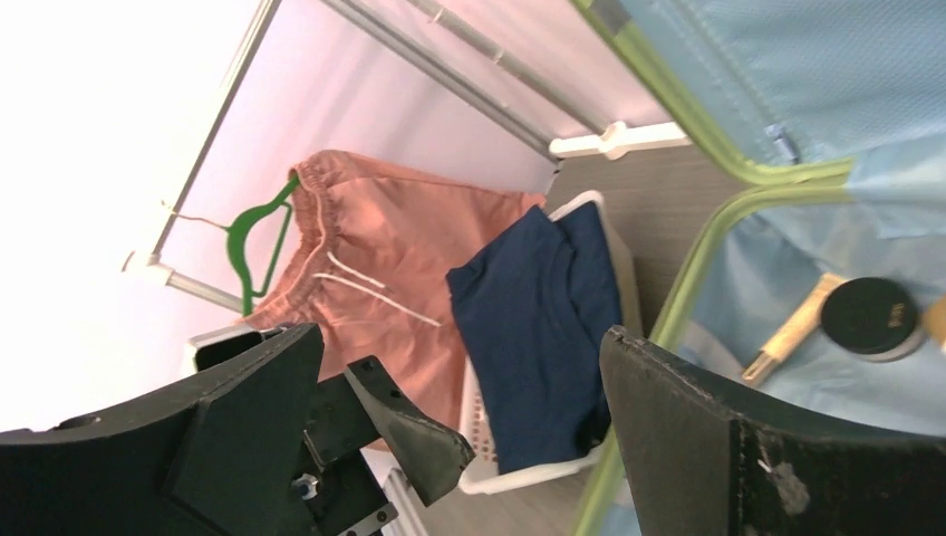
Prompt: Should the operator aim the camera further right or left to frame the round black cap at (868, 309) in the middle?
Response: right

Prompt: Suppose a camera move to centre the round black cap at (868, 309) is too small. Which side of centre will the round black cap at (868, 309) still be on, left or right?
Response: right

